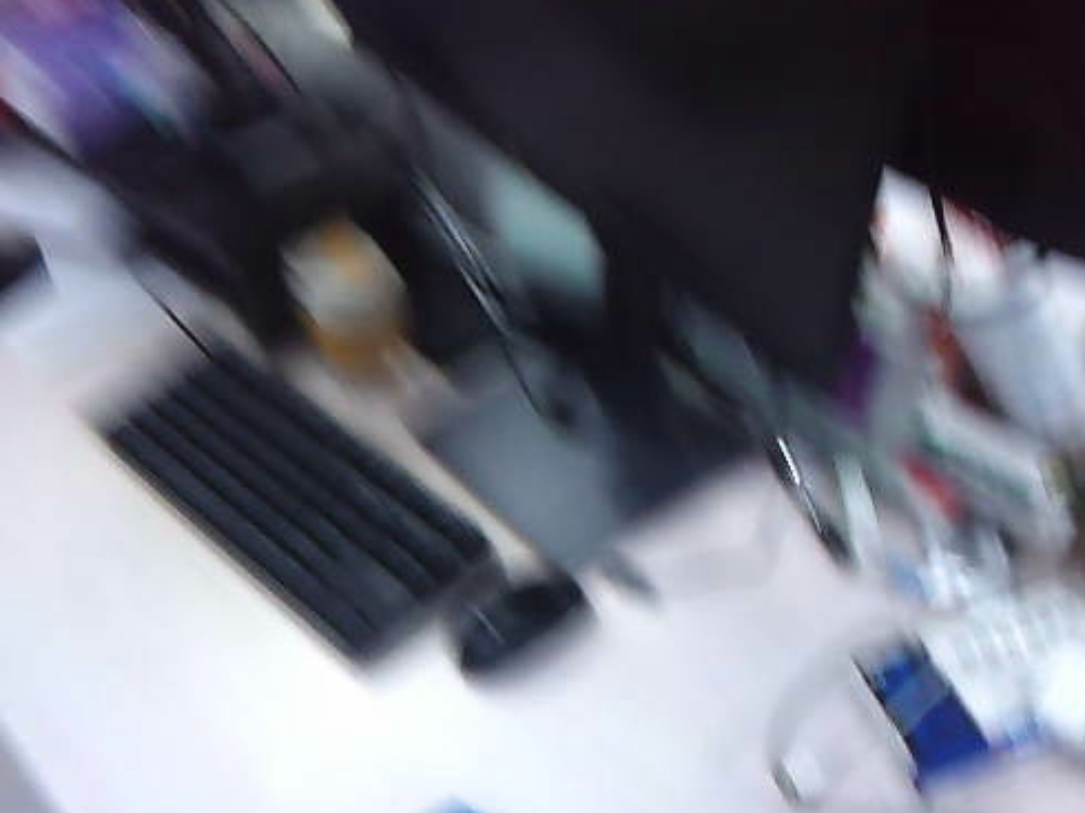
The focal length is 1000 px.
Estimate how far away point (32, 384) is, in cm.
93.5
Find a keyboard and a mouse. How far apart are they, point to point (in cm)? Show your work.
Keyboard: pixel (291, 515), depth ≈ 77.9 cm
Mouse: pixel (519, 616), depth ≈ 71.7 cm
Difference across the image ≈ 19.4 cm
Depth difference = 77.9 - 71.7 = 6.2 cm
Straight-line distance = sqrt(difference across the image^2 + depth difference^2) = sqrt(19.4^2 + 6.2^2) = 20.4 cm
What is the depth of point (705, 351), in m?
0.851
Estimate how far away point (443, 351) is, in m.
0.957
